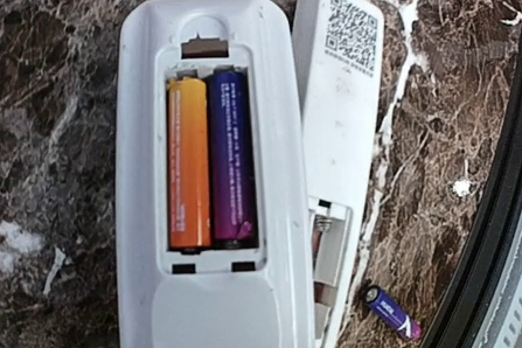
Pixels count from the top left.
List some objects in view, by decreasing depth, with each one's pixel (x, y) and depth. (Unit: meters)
- purple battery: [381, 303], 0.161 m
- orange battery: [188, 159], 0.097 m
- purple battery: [232, 178], 0.097 m

